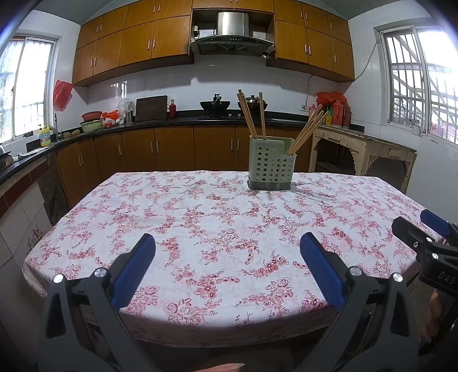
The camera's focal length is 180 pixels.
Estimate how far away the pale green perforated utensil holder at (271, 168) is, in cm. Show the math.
Physical size ~ 13.1 cm
Edges: (248, 162), (294, 164)
Apparent size = sqrt((294 - 248)**2 + (164 - 162)**2) = 46 px
Distance = focal length * physical size / apparent size = 180 * 13.1 / 46 = 51.3 cm
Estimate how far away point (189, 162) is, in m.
1.646
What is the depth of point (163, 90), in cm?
182.2
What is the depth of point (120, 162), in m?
1.578
